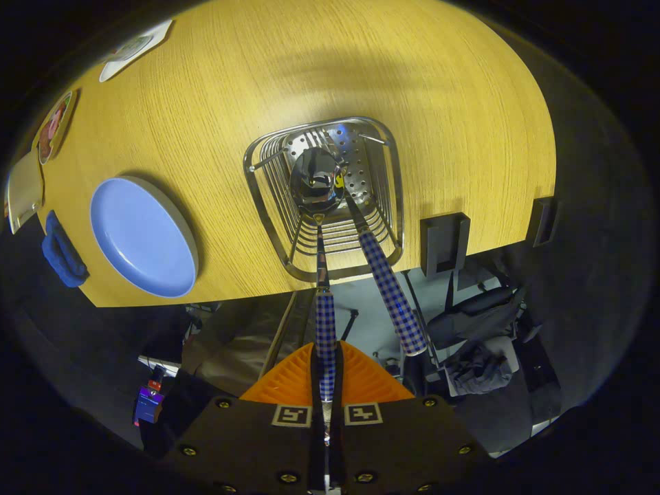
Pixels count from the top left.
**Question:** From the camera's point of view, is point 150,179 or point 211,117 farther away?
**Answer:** point 150,179

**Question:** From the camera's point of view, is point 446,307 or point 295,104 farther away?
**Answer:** point 446,307

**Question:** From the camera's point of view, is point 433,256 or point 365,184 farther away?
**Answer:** point 433,256

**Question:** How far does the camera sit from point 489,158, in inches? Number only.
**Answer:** 7.3

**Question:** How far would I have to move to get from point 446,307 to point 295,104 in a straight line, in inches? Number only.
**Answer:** 38.7

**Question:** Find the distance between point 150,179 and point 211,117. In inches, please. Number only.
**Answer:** 4.9

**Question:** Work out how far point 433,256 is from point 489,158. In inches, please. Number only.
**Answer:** 6.1

